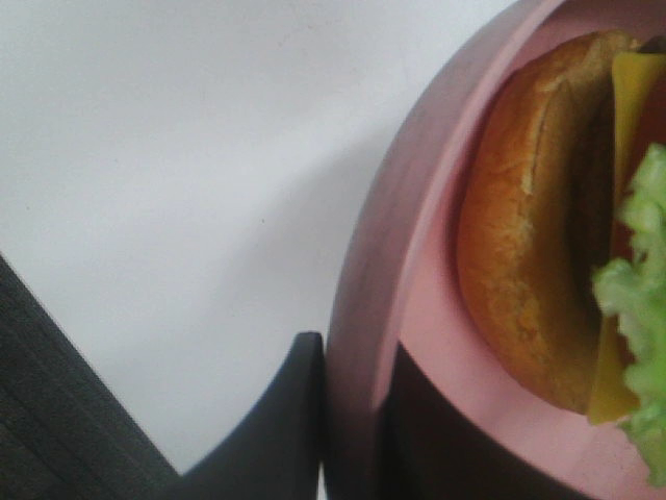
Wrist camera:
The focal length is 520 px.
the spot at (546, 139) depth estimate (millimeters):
120
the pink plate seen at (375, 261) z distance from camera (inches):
3.5
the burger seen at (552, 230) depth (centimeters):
12.4
